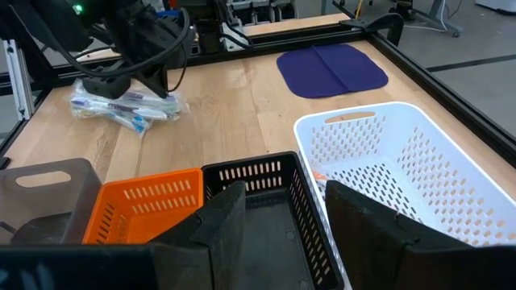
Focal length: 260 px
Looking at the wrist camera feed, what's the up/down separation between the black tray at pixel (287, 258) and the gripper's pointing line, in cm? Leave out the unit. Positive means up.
-14.6

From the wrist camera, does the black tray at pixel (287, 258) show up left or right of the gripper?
right

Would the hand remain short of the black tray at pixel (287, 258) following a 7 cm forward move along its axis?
Yes

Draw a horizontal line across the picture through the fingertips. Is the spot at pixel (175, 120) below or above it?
Above

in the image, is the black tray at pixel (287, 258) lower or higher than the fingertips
Lower

